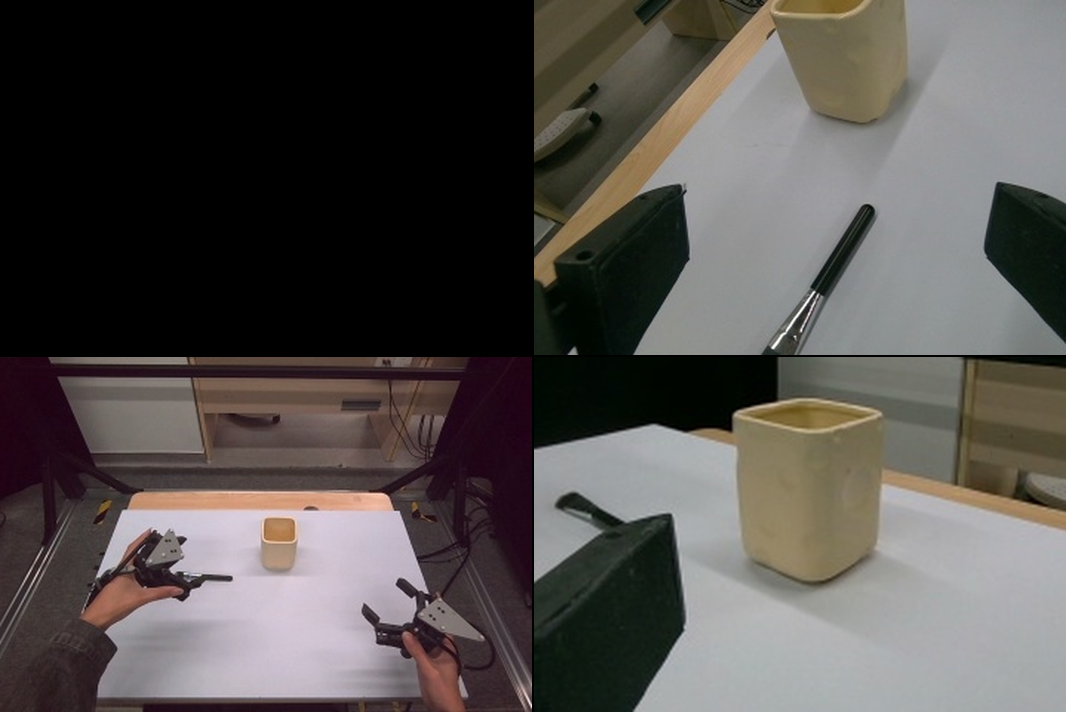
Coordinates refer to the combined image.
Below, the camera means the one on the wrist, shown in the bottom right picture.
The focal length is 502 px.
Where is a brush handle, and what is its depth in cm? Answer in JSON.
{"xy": [585, 510], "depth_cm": 42.6}
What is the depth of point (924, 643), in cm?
28.6
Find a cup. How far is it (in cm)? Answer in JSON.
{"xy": [806, 487], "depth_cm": 30.7}
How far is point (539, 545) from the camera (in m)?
0.38
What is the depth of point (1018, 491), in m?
2.11
